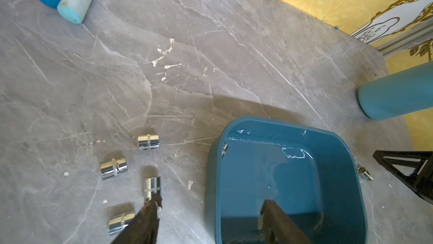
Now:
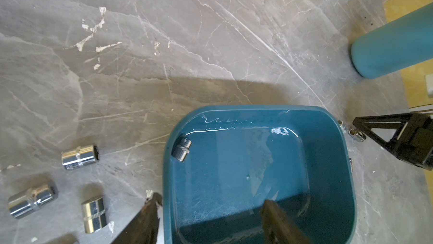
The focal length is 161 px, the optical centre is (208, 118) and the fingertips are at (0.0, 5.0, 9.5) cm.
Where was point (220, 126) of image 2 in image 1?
[249, 138]
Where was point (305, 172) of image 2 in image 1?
[319, 193]
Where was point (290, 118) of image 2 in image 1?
[307, 141]
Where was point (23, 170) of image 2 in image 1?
[106, 145]
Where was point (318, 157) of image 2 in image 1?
[331, 179]
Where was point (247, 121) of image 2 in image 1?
[271, 137]
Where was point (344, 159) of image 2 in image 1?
[356, 183]
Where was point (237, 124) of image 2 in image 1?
[263, 139]
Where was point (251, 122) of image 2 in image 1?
[273, 138]
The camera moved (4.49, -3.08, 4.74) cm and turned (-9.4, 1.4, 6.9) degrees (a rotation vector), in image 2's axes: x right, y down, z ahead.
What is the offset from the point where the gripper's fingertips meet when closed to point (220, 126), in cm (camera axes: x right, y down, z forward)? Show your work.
Same point in image 1: (249, 138)
Lens distortion: small
Without the rotation = (249, 138) rotated by (9.4, -1.4, -6.9) degrees = (245, 107)
Disparity in x = 245 − 220 = 25 px
Pixels from centre = 245 − 208 = 37 px
Depth = (focal length × move right − pixels from centre × move ahead) / disparity = (161 × 4.49 − 37 × 4.74) / 25 = (722.89 − 175.38) / 25 = 547.51 / 25 = 21.9 cm
Right of the camera = (x − centre x) × depth / focal length = (220 − 208) × 21.9 / 161 = 1.6 cm
Down from the camera = (y − centre y) × depth / focal length = (126 − 118) × 21.9 / 161 = 1.1 cm
From the fingertips = (right, down, depth) − fingertips = (1.6, 1.1, 21.9) − (0.0, 5.0, 9.5) = (1.6, -3.9, 12.4) cm
Would closing now pinch that exact spot? no
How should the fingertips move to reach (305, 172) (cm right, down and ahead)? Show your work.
Same point in image 1: (319, 193)
Lens distortion: small, but non-square pixels can throw off triangulation
Estimated depth ≈ 26.2 cm
Right of the camera ≈ 15.9 cm
Down from the camera ≈ 8.4 cm
From the fingertips = (right, down, depth) − fingertips = (15.9, 8.4, 26.2) − (0.0, 5.0, 9.5) = (15.9, 3.4, 16.7) cm
Would closing now pinch that exact spot? no
